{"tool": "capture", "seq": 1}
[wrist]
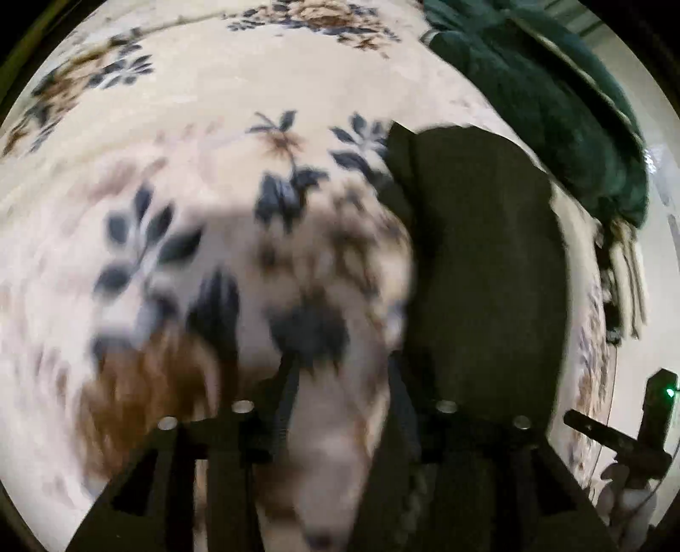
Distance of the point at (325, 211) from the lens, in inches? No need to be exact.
7 inches
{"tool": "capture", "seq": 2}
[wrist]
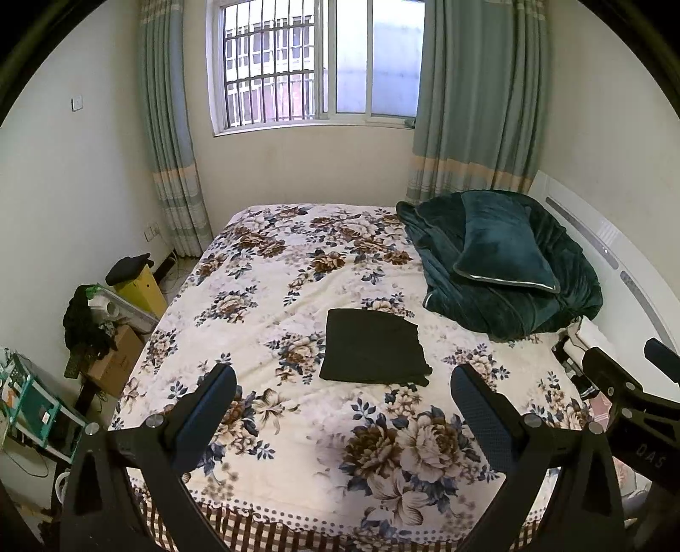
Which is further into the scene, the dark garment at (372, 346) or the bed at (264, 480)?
The dark garment
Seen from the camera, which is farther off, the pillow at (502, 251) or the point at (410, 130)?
The point at (410, 130)
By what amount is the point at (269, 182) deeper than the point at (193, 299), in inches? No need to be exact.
31 inches
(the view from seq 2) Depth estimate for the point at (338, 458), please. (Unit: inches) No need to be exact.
20 inches
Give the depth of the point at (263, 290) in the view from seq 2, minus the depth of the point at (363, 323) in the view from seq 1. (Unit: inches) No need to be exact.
35 inches
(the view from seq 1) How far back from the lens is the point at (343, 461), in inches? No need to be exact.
6 inches
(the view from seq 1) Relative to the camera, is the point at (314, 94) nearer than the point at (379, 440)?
No
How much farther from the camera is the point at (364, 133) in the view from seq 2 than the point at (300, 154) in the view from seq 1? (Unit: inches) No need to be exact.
55 inches
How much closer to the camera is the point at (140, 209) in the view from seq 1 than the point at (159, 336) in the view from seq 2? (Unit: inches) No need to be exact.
30 inches
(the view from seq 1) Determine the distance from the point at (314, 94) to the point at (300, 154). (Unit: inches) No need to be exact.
3 inches
